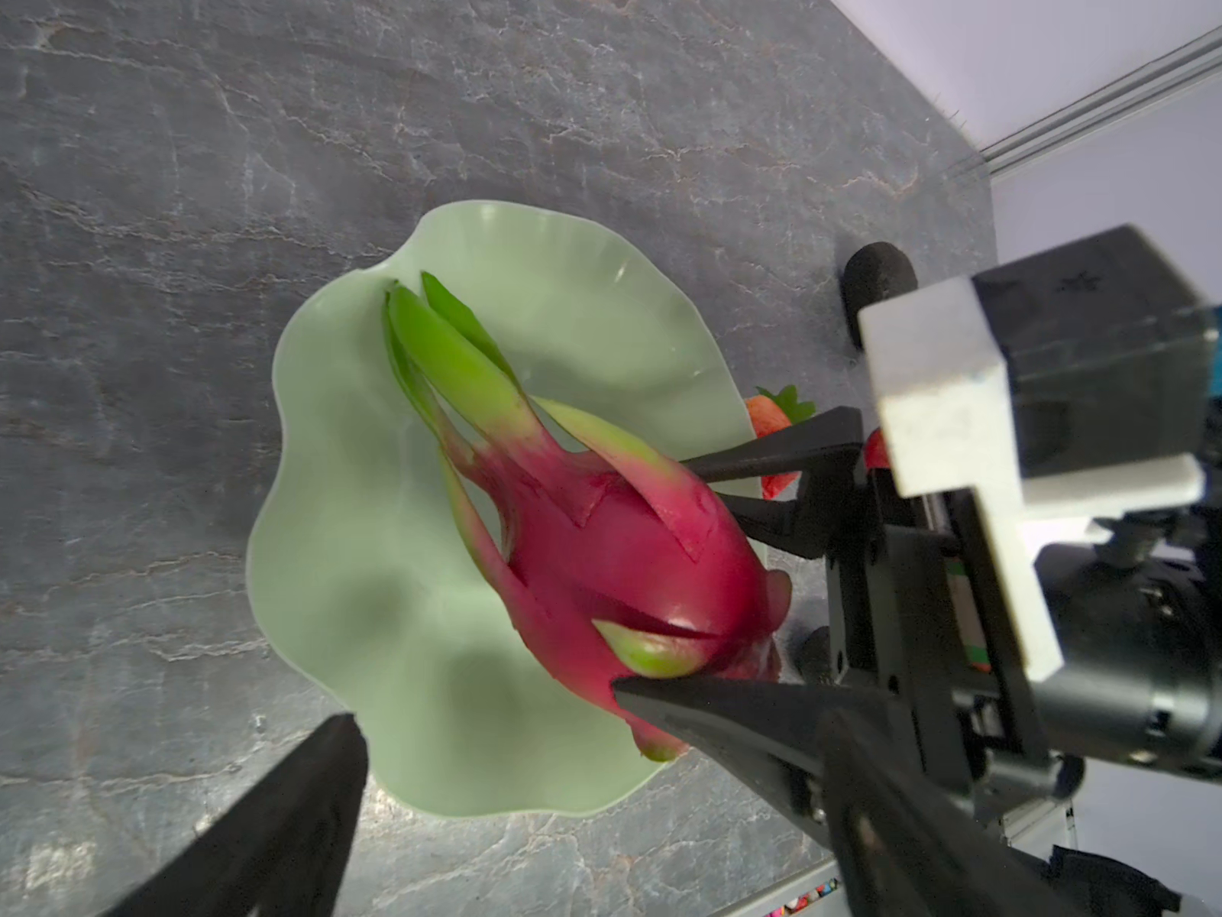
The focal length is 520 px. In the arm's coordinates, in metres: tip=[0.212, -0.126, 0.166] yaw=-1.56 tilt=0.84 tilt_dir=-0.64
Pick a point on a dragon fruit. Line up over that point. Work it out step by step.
Dragon fruit: at (635, 587)
Where the gripper would land: (394, 647)
Error right in the picture ≈ 0.036 m
Error up in the picture ≈ 0.025 m
Picture right, in the arm's axes = (cos(yaw), sin(yaw)) = (cos(-1.56), sin(-1.56)) = (0.011, -1.000)
Picture up, in the arm's axes = (-sin(yaw), cos(yaw)) = (1.000, 0.011)
Move = error right × picture right + error up × picture up = 0.036 × (0.011, -1.000) + 0.025 × (1.000, 0.011) = (0.025, -0.036) m
New position = tip + move = (0.212, -0.126) + (0.025, -0.036) = (0.237, -0.162) m
Length of the move = √(0.025² + (-0.036)²) = 0.044 m
Already lined up (within 0.02 m)? 0.044 ≥ 0.02, so no
